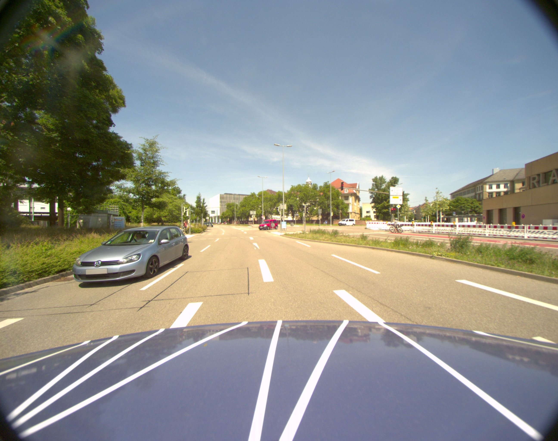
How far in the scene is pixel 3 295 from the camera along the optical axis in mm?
4623

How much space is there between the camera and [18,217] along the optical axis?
21.8m

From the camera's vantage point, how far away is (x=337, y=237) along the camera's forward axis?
15215 mm

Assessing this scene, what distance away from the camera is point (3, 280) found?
15.5 ft

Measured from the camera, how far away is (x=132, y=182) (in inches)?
453

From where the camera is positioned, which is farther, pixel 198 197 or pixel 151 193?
pixel 198 197

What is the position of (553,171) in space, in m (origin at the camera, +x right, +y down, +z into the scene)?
(25.59, -4.78, 18.37)

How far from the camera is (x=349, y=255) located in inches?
347

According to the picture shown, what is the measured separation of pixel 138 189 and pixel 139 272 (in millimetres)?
7880

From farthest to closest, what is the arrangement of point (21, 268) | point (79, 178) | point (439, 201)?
point (439, 201) > point (79, 178) > point (21, 268)

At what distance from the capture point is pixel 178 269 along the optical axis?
7.15 m

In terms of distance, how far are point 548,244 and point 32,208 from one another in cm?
9362

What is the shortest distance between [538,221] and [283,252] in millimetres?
28052

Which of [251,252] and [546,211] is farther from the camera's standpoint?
[546,211]

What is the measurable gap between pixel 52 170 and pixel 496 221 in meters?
45.7

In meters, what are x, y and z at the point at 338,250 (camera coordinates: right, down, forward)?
(3.09, 1.45, 10.42)

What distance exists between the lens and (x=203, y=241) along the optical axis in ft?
56.3

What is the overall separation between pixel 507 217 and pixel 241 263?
3450 centimetres

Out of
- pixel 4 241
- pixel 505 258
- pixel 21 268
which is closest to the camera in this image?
pixel 21 268

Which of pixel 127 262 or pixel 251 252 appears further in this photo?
pixel 251 252

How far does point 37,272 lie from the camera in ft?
17.8

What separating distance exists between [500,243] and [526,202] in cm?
1685

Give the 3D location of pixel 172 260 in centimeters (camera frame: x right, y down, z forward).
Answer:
(-388, 134, 709)
